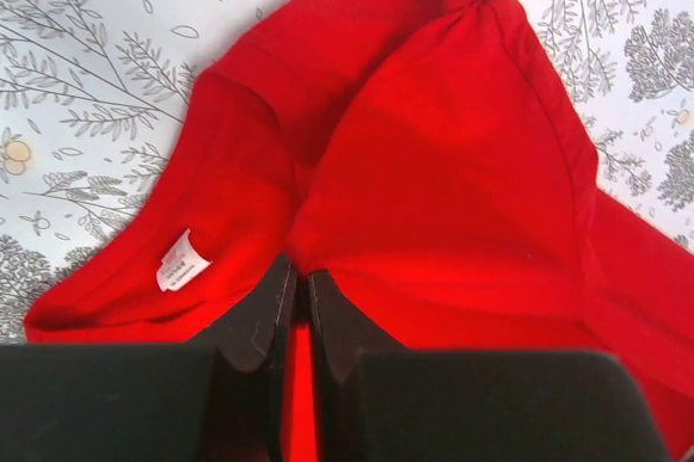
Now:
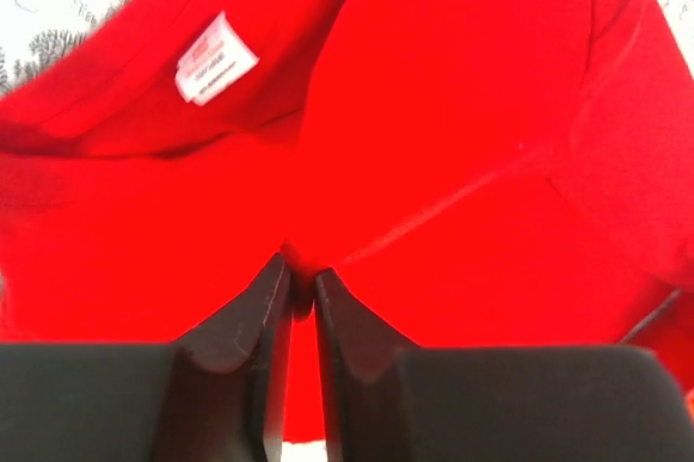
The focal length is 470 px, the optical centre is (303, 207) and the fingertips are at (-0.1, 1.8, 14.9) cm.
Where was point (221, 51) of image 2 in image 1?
[182, 260]
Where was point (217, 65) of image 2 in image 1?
[181, 268]
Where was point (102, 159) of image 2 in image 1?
[114, 326]
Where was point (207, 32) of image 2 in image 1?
[176, 244]
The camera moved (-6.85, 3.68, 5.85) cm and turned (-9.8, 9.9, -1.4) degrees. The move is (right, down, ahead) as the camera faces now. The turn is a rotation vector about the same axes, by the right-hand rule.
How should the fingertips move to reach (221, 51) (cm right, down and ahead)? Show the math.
In image 1: (182, 260)
Lens distortion: small
With the camera's turn undone = (182, 260) rotated by (9.8, -9.9, 1.4) degrees = (91, 176)
Parallax in x = 91 - 221 = -130 px
Pixels from centre = 91 - 303 = -212 px
Depth = (focal length * move right - pixels from centre * move ahead) / parallax = (470 * (-6.85) - (-212) * 5.85) / (-130) = (-3219.5 - (-1240.2)) / (-130) = -1979.3 / (-130) = 15.2 cm
Right of the camera = (x - centre x) * depth / focal length = (221 - 303) * 15.2 / 470 = -2.7 cm
Down from the camera = (y - centre y) * depth / focal length = (51 - 207) * 15.2 / 470 = -5.0 cm
From the fingertips = (right, down, depth) - fingertips = (-2.7, -5.0, 15.2) - (-0.1, 1.8, 14.9) = (-2.6, -6.8, 0.3) cm
Between the fingers? no
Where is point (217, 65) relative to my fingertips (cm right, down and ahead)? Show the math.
In image 1: (181, 268)
Lens distortion: small
With the camera's turn undone = (181, 268) rotated by (9.8, -9.9, 1.4) degrees = (90, 184)
Parallax in x = 90 - 217 = -127 px
Pixels from centre = 90 - 303 = -213 px
Depth = (focal length * move right - pixels from centre * move ahead) / parallax = (470 * (-6.85) - (-213) * 5.85) / (-127) = (-3219.5 - (-1246.05)) / (-127) = -1973.45 / (-127) = 15.5 cm
Right of the camera = (x - centre x) * depth / focal length = (217 - 303) * 15.5 / 470 = -2.8 cm
Down from the camera = (y - centre y) * depth / focal length = (65 - 207) * 15.5 / 470 = -4.7 cm
From the fingertips = (right, down, depth) - fingertips = (-2.8, -4.7, 15.5) - (-0.1, 1.8, 14.9) = (-2.7, -6.5, 0.6) cm
Between the fingers? no
